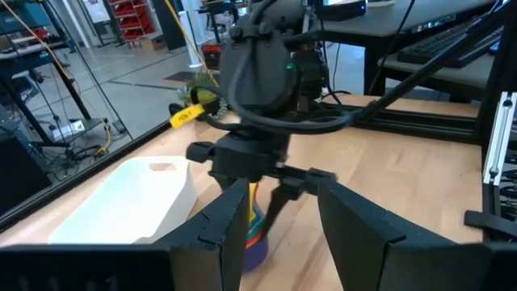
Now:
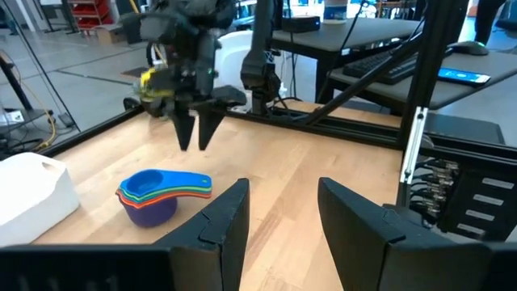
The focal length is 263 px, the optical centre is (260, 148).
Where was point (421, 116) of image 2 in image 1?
[508, 103]
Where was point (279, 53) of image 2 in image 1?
[321, 45]
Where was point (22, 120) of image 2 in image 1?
[83, 128]
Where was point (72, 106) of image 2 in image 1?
[123, 113]
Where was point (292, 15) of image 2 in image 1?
[333, 2]
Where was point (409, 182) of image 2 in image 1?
[497, 183]
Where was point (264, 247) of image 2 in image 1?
[327, 262]
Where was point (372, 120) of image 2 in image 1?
[439, 111]
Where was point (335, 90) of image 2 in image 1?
[387, 80]
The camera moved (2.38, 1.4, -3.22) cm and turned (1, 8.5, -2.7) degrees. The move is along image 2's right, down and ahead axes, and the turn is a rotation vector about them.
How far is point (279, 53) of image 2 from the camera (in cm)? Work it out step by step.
In image 1: (321, 45)
Lens distortion: small
Corrected for the turn = (321, 45) rotated by (-1, -8.5, 2.7) degrees = (285, 55)
Parallax in x = 285 - 279 = 6 px, too small to triangulate
Estimated depth ≈ 122.4 cm
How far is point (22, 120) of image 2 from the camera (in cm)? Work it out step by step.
In image 1: (83, 128)
Lens distortion: small
Corrected for the turn = (83, 128) rotated by (-1, -8.5, 2.7) degrees = (21, 120)
Parallax in x = 21 - 22 = -1 px, too small to triangulate
Estimated depth ≈ 270.5 cm
